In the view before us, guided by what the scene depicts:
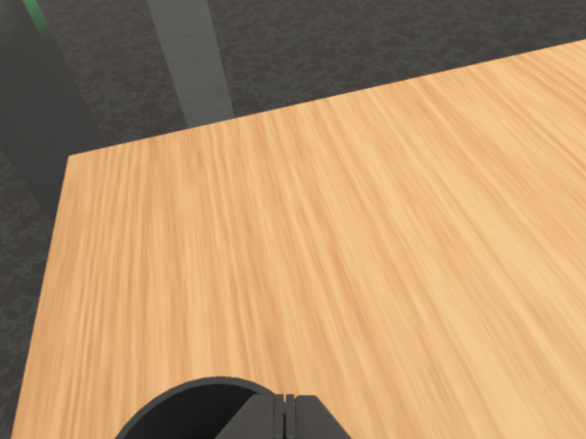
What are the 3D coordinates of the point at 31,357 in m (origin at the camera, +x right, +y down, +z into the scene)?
(-0.181, 0.096, 0.323)

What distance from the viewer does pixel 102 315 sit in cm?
34.1

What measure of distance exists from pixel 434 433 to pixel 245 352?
0.12 meters

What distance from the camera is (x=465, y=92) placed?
49.1cm

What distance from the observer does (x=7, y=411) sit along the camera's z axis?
4.144 feet

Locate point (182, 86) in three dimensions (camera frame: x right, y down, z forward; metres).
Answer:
(-0.338, -0.409, 1.454)

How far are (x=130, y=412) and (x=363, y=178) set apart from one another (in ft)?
0.84

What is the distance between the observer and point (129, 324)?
13.10 inches

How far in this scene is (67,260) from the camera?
1.266 feet

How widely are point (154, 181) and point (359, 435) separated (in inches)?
11.63

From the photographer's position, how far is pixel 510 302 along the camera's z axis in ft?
1.02

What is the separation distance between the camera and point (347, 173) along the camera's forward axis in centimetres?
42.2

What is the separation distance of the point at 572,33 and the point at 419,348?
8.610ft

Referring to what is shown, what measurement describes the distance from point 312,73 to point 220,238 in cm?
214.0

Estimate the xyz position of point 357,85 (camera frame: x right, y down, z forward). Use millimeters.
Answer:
(302, -634, 2247)

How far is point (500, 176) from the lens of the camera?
1.300 feet

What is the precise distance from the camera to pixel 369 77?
2.29m
